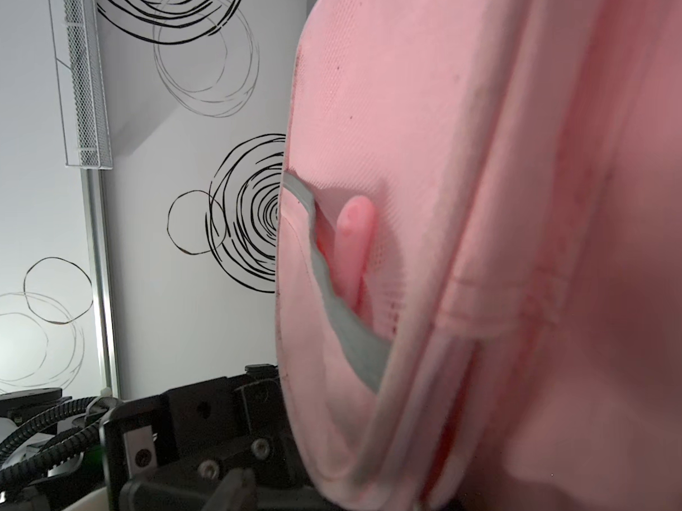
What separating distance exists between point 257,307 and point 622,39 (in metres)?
0.812

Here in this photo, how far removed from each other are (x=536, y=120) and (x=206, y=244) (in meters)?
0.776

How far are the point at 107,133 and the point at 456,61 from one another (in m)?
0.739

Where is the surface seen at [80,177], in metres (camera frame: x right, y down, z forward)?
(-0.470, -0.131, 0.662)

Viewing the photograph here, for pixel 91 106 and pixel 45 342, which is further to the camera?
pixel 45 342

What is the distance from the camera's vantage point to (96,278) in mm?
700

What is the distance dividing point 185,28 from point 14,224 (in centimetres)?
45.8

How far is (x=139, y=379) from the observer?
0.767m

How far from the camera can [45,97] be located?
2.132 ft

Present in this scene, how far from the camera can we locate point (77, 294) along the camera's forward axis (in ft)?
2.330

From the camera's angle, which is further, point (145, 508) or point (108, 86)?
point (108, 86)

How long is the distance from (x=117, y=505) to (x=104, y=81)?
75.5cm

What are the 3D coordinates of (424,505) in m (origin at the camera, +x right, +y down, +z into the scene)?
(0.018, 0.050, 0.079)

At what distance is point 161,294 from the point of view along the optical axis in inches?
29.75

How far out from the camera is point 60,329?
0.711 m

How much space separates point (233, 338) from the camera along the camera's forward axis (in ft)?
2.672

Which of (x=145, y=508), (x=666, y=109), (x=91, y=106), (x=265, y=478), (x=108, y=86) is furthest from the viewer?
(x=108, y=86)

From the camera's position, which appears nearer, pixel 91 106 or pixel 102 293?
pixel 91 106

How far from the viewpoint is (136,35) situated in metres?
0.678

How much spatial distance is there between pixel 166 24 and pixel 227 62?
0.117 metres

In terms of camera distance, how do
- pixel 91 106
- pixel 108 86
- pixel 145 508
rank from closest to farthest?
1. pixel 145 508
2. pixel 91 106
3. pixel 108 86

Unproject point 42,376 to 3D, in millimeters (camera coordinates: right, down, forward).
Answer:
(-595, 225, 716)

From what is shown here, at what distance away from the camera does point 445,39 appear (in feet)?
0.228
